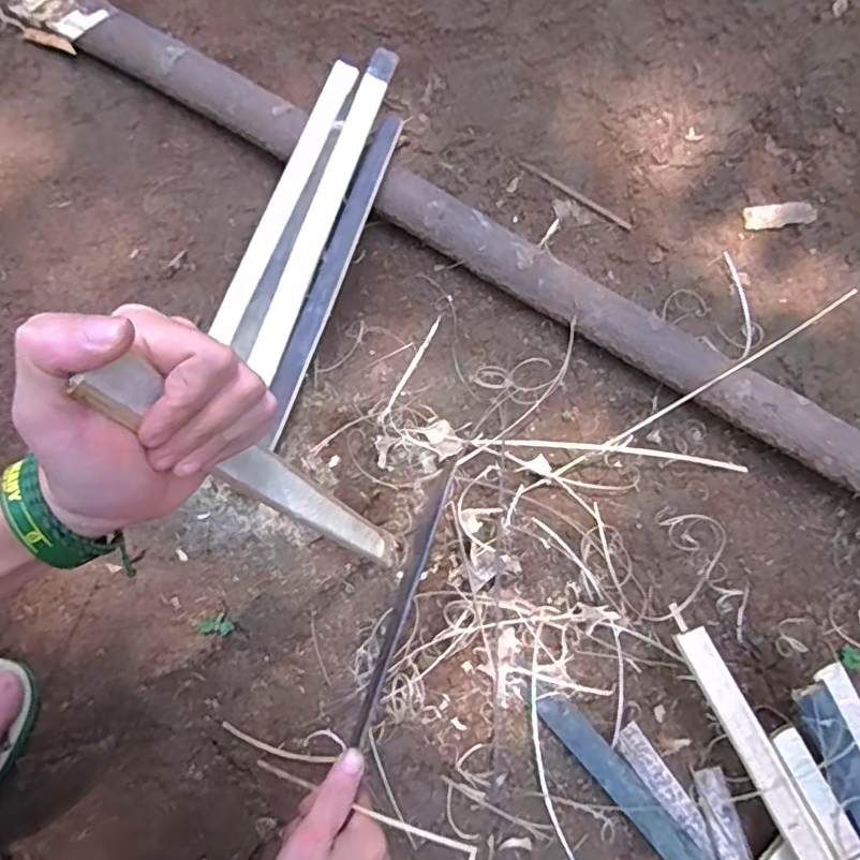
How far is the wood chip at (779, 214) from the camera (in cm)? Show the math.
Edges: (743, 221), (818, 211)
Physical span ≈ 9.0 cm
Apparent span = √((818 − 743)² + (221 − 211)²) = 76 px
Focal length ≈ 620 px
Depth = focal length × physical span / apparent span = 620 × 9.0 / 76 = 73.4 cm
